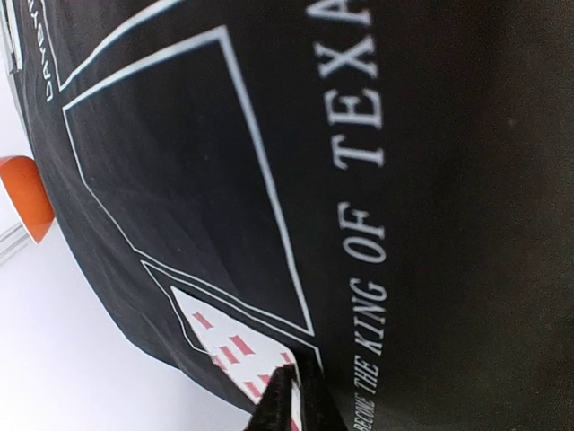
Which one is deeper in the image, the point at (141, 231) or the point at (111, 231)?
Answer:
the point at (111, 231)
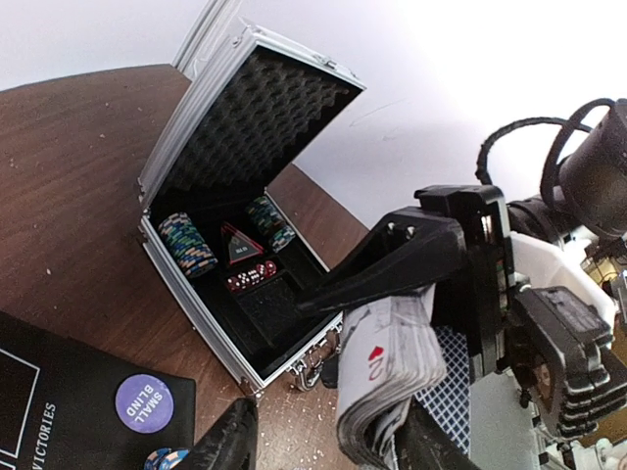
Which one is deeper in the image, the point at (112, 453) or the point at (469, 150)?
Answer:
the point at (469, 150)
